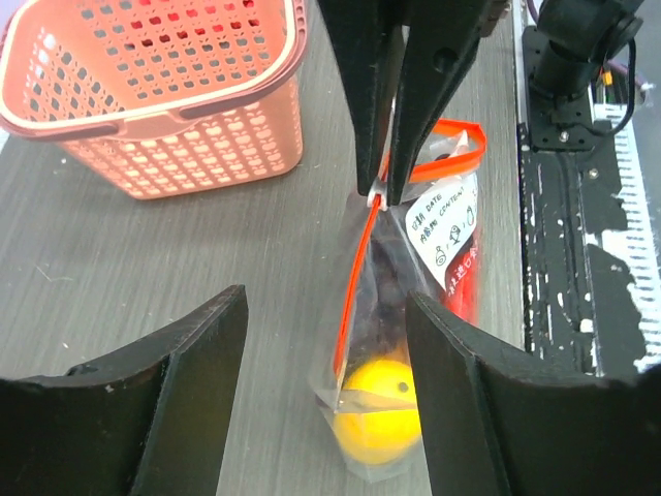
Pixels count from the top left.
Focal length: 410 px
[request] Checking: how far is point (450, 218) from my camera right now? Measure in inches. Answer in a sentence.
[reply] The depth of point (450, 218) is 10.1 in.
[request] Range to point (436, 367)? Measure in inches. Answer in a sentence.
[reply] In this image, the depth of point (436, 367) is roughly 4.3 in.
[request] Order point (291, 224) and point (502, 364) by distance to the camera: which is closest? Answer in a sentence.
[reply] Checking point (291, 224) against point (502, 364), the one with less depth is point (502, 364).
[request] Where along the depth axis is point (145, 409), counting from the camera? Measure in inches. Answer in a sentence.
[reply] Point (145, 409) is at a depth of 2.7 in.
[request] Which one's nearer, point (373, 131) or point (635, 152)? Answer in a sentence.
[reply] Of point (373, 131) and point (635, 152), the one in front from the camera's view is point (373, 131).
